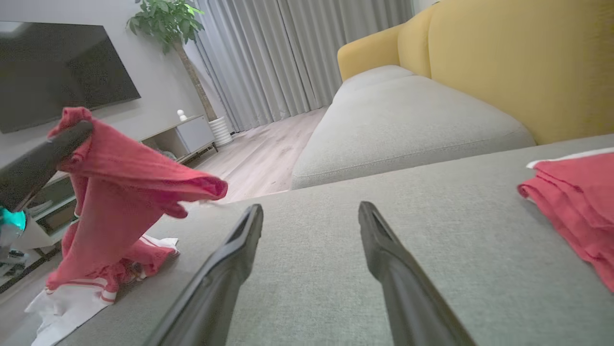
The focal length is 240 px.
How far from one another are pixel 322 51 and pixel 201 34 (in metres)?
1.799

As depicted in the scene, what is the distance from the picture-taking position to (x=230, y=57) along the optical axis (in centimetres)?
350.3

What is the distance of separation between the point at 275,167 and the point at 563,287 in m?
1.736

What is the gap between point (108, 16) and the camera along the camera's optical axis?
90.79 inches

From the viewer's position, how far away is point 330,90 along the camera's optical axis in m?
3.476

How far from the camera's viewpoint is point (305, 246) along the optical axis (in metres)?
0.269

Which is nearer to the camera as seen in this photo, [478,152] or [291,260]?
[291,260]

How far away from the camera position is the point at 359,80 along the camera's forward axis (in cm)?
185.2

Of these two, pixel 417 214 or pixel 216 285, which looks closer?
pixel 216 285

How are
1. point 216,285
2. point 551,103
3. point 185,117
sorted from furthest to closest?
point 185,117 → point 551,103 → point 216,285

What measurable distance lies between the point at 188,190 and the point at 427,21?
1.568 meters

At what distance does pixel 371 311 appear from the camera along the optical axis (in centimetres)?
18.1

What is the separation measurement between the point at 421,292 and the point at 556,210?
0.202m

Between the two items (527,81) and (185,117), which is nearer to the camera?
(527,81)

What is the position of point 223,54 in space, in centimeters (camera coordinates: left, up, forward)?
(125.4, 207.0, 349.3)

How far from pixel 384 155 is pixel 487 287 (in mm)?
404

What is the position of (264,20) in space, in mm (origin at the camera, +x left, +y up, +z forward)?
(592, 2346, 3184)

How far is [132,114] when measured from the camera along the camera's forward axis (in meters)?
2.433

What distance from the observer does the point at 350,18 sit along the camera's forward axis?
300.2 cm

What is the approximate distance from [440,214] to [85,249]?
1.252 ft

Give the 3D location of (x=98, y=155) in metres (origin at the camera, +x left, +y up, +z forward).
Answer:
(0.174, 0.031, 0.192)

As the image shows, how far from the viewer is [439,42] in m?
1.071

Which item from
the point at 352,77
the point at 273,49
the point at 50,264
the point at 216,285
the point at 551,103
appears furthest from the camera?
the point at 273,49
